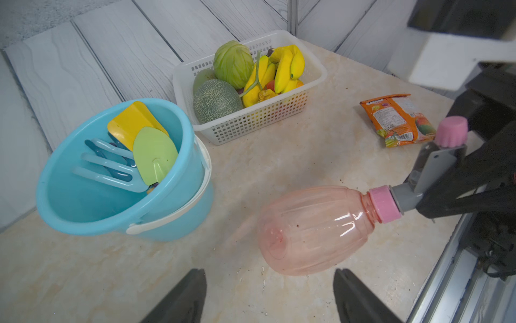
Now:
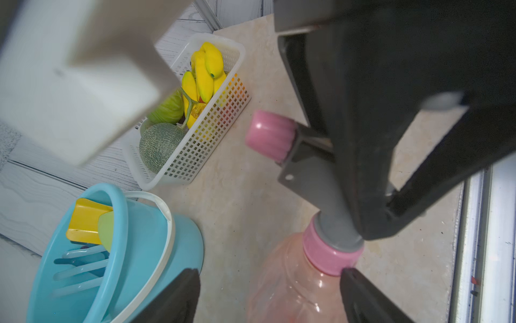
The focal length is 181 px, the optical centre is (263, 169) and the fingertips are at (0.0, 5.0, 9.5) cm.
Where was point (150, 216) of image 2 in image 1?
[195, 155]
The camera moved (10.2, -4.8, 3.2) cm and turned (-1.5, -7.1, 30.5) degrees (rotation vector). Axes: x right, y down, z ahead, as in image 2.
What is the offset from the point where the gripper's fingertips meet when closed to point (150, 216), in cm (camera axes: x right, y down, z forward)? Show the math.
In image 1: (195, 155)
Lens distortion: small
Without the rotation = (195, 155) rotated by (1.5, 7.1, -30.5) degrees = (220, 180)
Shift in x = 220 − 150 = 70 px
Pixels from centre = 220 − 263 = -43 px
Depth = (focal length × move right − pixels from centre × move ahead) / shift = (181 × 10.2 − (-43) × 3.2) / 70 = (1846.2 − (-137.6)) / 70 = 1983.8 / 70 = 28.3 cm
Right of the camera ≈ -17.8 cm
Down from the camera ≈ 6.8 cm
Offset = (right, down, depth) − fingertips = (-17.8, 6.8, 28.3) − (0.0, 5.0, 9.5) = (-17.8, 1.8, 18.8) cm
Between the fingers? no
